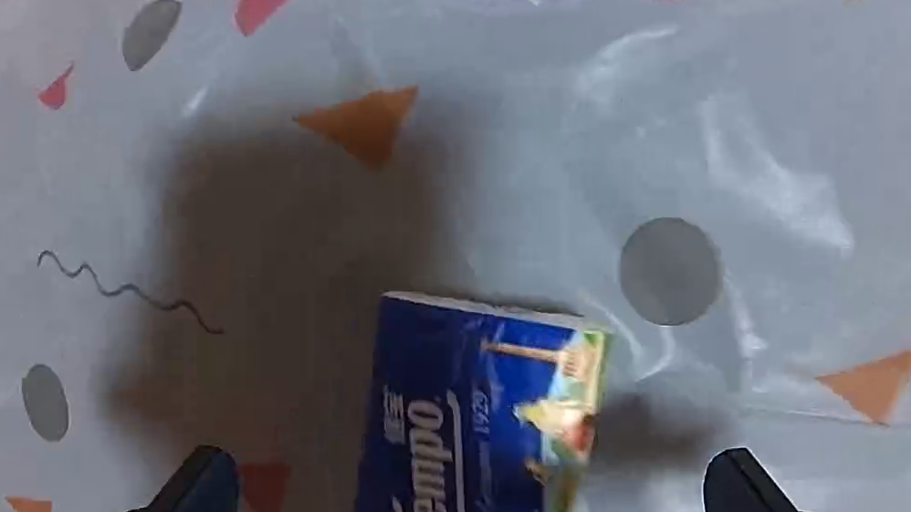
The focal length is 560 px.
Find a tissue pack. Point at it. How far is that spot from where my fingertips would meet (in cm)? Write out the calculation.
Where the fingertips would meet: pixel (469, 432), depth ~ 13.1 cm
Tissue pack: pixel (480, 452), depth ~ 12.2 cm
Forward = object depth - fingertip depth = 12.2 - 13.1 = -0.9 cm
Right of the fingertips ~ 0.3 cm
Down from the fingertips ~ 0.2 cm
Straight-line distance = sqrt(forward**2 + right**2 + down**2) = sqrt((-0.9)**2 + 0.3**2 + 0.2**2) = 1.0 cm
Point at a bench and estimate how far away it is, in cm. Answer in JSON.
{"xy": [749, 105], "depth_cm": 13.7}
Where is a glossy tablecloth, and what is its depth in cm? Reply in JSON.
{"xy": [658, 105], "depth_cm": 14.0}
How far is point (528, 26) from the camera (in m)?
0.14
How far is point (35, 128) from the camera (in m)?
0.18
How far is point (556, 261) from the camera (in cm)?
14.5
